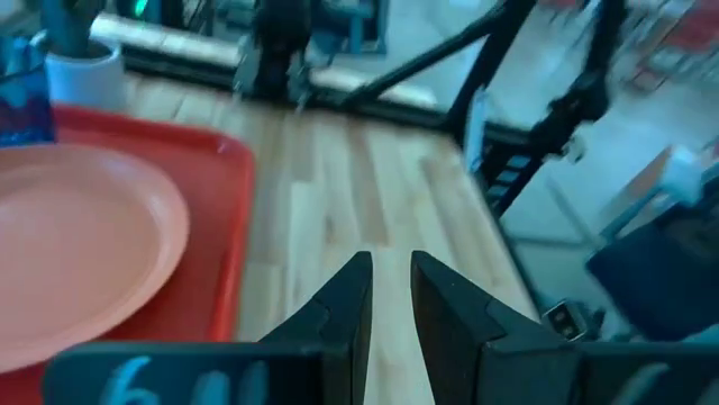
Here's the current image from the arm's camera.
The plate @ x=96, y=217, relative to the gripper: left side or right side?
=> Left
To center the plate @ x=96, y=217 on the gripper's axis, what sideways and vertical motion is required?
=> Left by 29.6 centimetres, down by 8.9 centimetres
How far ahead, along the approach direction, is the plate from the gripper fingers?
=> About 26.2 centimetres
